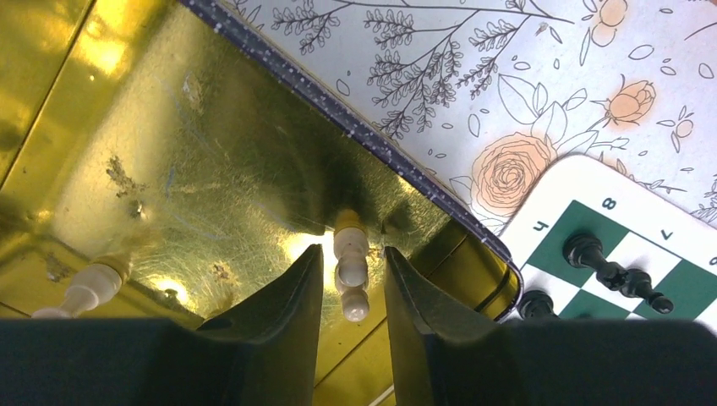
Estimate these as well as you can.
<question>is the surface at column 286, row 200 closer than 2.6 in to the camera
Return a boolean.</question>
<answer>False</answer>
<question>What distance is the surface at column 175, row 261 from the camera at, in inches? No need to be exact. Use a full sentence.</question>
<answer>The surface at column 175, row 261 appears at a camera distance of 6 in.</answer>
<question>depth from camera for the surface at column 222, row 282
Give it in inches. No need to be exact. Use a full sentence.</question>
<answer>By my estimate, the surface at column 222, row 282 is 7 in from the camera.</answer>
<question>So how far away from us is the surface at column 489, row 189 in this picture, in inches? No need to be exact. Use a full sentence.</question>
<answer>The depth at the surface at column 489, row 189 is 6 in.</answer>
<question>What's the straight distance from the surface at column 226, row 189 over to the surface at column 222, row 282, in inches? No need to be exact. Use a full sentence.</question>
<answer>The distance of the surface at column 226, row 189 from the surface at column 222, row 282 is about 2 in.</answer>
<question>Please verify whether the lens is less than 10 in from the surface at column 39, row 251. Return a boolean.</question>
<answer>True</answer>
